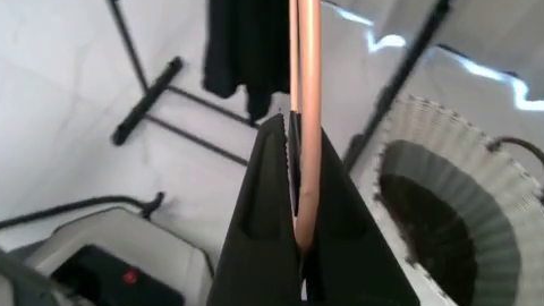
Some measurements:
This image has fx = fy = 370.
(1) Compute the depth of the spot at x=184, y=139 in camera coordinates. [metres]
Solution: 1.25 m
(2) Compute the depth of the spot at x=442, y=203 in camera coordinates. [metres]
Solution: 1.05 m
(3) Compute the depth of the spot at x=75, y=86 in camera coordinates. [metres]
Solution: 1.30 m
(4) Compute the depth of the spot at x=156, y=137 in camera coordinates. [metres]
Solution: 1.24 m
